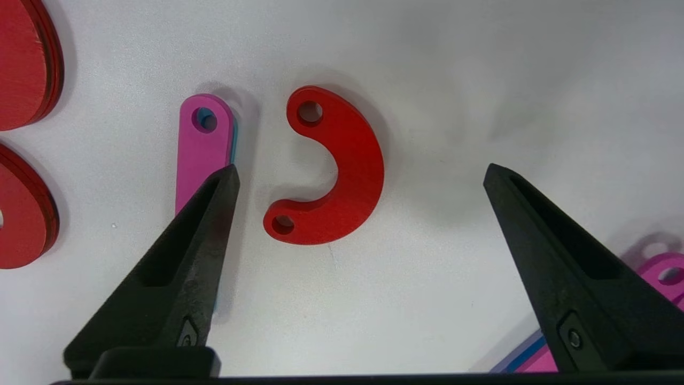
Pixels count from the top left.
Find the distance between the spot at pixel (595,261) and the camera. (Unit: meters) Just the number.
0.081
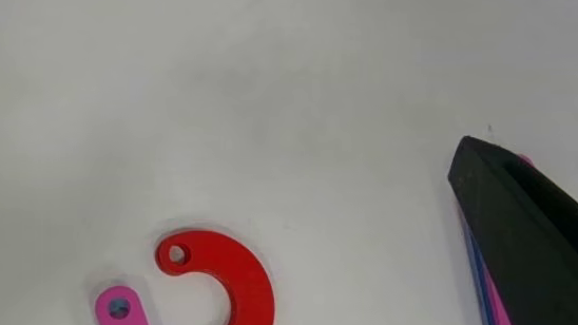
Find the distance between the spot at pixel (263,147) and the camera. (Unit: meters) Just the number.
0.333
